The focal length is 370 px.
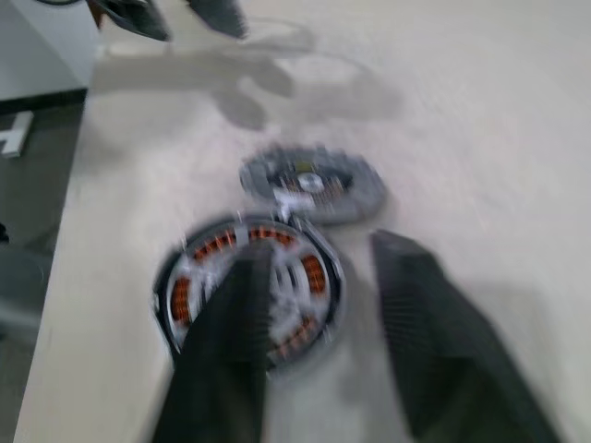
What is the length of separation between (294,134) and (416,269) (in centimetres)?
23.9

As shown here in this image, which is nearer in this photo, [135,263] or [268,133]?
[135,263]

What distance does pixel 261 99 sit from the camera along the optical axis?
0.332 metres

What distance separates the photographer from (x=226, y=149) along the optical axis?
29.0 cm

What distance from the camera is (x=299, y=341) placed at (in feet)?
0.537

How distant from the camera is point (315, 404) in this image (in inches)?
6.47

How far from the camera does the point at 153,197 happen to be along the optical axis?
261mm

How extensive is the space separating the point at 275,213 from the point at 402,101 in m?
0.190

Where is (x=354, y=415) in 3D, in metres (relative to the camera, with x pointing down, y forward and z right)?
(0.086, 0.159, 0.027)

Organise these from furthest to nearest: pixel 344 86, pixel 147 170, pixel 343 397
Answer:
pixel 344 86
pixel 147 170
pixel 343 397

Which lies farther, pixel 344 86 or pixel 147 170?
pixel 344 86

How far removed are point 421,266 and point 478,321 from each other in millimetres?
15

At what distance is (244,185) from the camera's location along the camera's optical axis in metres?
0.245

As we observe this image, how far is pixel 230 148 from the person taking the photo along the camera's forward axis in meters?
0.291

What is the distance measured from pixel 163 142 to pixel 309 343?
21.4 centimetres

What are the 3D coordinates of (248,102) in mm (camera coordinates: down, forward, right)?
(-106, 329, -39)

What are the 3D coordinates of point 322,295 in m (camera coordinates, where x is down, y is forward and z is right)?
(0.037, 0.176, 0.015)

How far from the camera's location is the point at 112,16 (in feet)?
0.697

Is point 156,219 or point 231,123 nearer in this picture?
point 156,219

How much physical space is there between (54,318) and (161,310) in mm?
83

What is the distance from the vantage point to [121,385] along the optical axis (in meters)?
0.180

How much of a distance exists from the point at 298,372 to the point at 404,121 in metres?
0.223

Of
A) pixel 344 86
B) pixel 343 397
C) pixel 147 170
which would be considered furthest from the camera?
pixel 344 86
